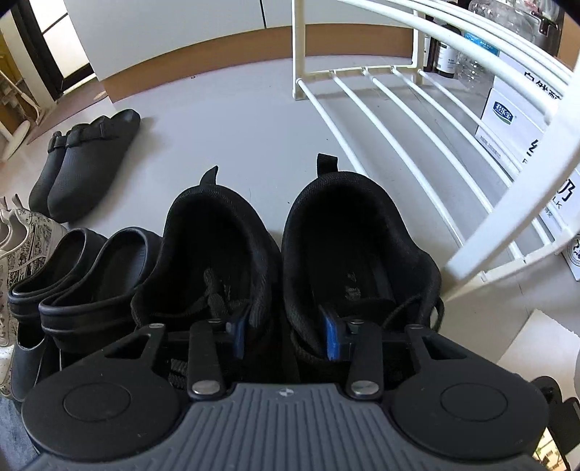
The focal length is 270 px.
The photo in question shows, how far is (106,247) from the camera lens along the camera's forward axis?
237 millimetres

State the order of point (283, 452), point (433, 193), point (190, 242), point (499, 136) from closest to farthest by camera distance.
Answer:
point (283, 452)
point (190, 242)
point (433, 193)
point (499, 136)

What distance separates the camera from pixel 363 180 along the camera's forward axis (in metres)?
0.167

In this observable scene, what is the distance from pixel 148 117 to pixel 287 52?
1.211 feet

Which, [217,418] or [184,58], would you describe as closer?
[217,418]

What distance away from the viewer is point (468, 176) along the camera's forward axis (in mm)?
251

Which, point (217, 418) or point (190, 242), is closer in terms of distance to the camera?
point (217, 418)

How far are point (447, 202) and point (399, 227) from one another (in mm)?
185

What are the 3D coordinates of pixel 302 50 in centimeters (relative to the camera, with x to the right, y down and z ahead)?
(2.5, -31.7, 35.3)

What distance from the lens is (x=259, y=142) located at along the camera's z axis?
1.236 ft

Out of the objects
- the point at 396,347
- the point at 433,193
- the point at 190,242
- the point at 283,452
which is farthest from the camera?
the point at 433,193

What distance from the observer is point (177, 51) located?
509 millimetres

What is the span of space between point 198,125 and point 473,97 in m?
0.584

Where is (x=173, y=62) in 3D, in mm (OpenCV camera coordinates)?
(-297, -477, 535)

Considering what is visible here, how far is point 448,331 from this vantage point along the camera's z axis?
21.2cm

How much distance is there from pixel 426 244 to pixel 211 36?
64.3 cm

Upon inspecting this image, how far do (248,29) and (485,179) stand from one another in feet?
1.932

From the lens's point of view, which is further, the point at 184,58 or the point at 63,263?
the point at 184,58

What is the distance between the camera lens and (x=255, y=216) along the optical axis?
19.2cm

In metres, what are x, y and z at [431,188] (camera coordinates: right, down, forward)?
(0.149, -0.059, 0.246)

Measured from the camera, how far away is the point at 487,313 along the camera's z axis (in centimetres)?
21.3

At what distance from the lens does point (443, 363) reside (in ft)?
0.202

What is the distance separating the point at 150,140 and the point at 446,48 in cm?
67.7
